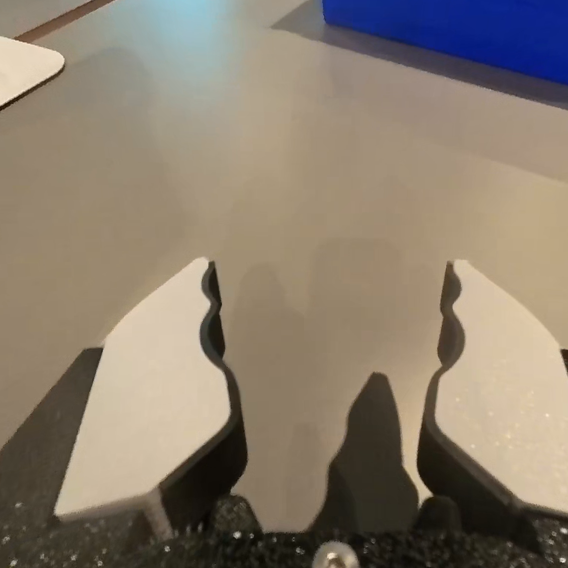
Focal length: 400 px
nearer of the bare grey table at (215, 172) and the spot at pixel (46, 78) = bare grey table at (215, 172)
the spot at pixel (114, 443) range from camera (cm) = 7
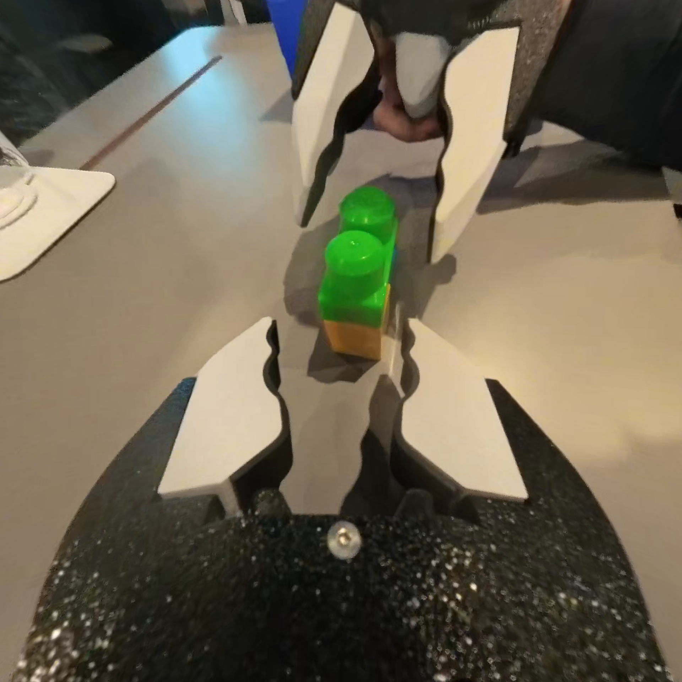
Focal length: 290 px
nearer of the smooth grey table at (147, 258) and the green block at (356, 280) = green block
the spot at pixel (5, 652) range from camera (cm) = 13
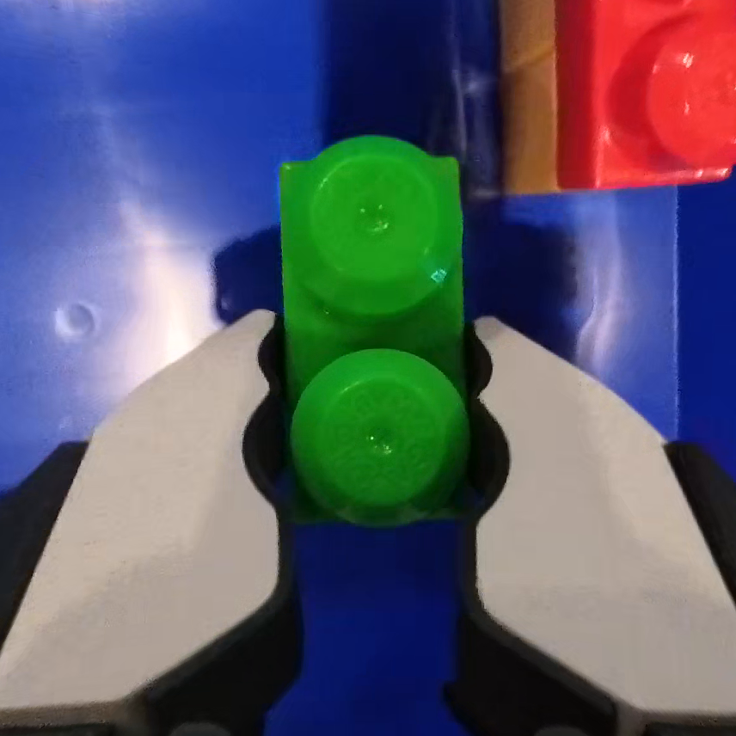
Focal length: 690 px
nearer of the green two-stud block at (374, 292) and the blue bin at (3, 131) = green two-stud block
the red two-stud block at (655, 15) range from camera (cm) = 13
